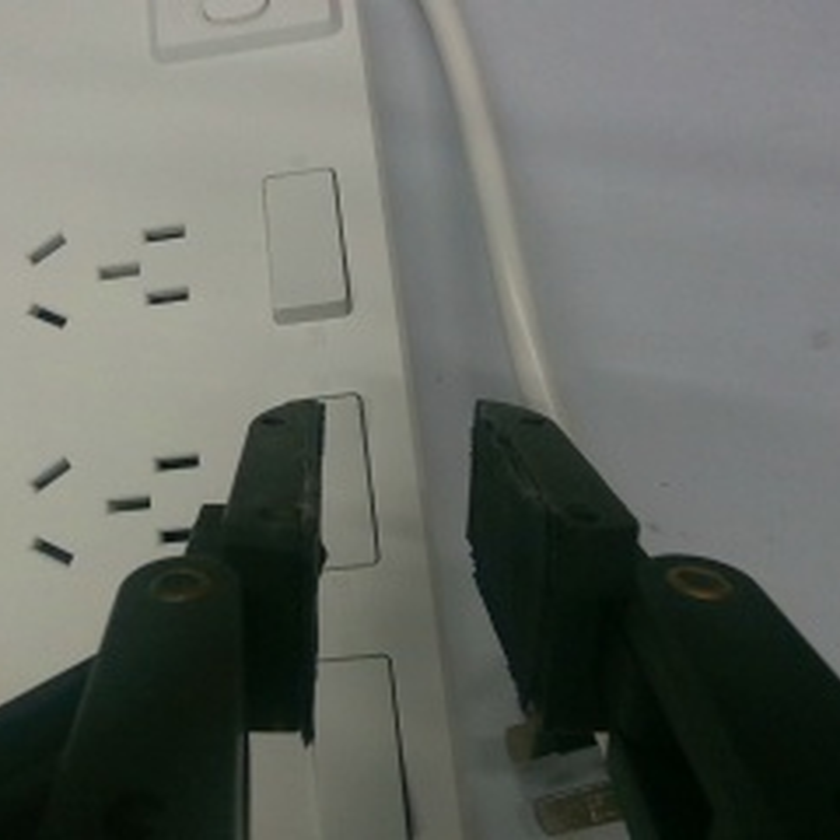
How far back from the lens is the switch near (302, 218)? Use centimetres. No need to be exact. 14 cm
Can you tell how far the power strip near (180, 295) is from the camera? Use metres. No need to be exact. 0.14 m
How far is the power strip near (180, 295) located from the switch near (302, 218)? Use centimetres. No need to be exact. 3 cm
